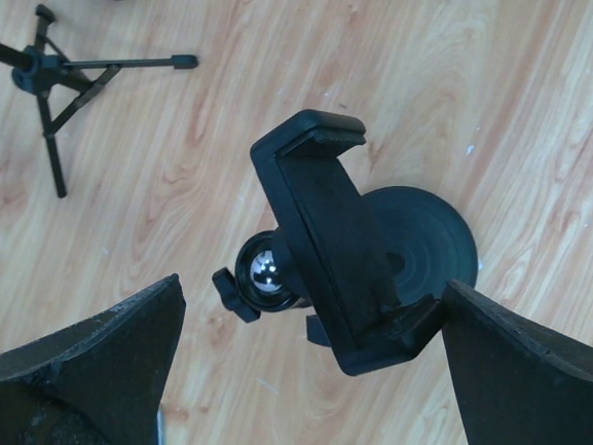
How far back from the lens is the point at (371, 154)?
Approx. 34.4 cm.
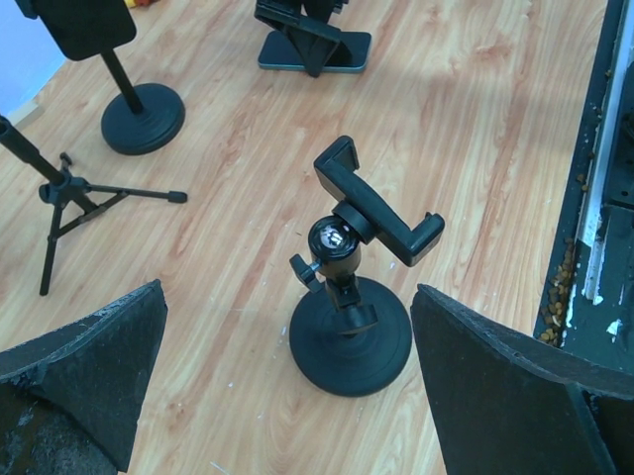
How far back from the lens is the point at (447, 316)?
Approx. 11.9 cm.
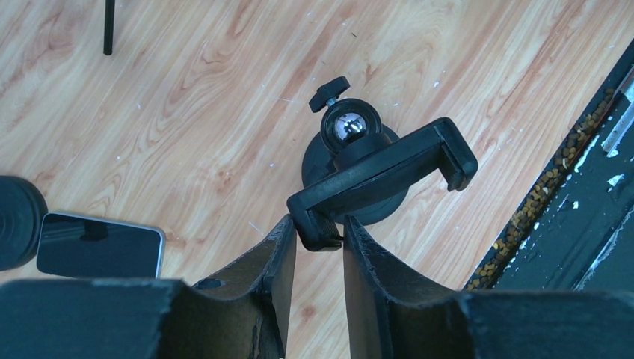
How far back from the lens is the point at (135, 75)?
Approx. 37.6 cm.
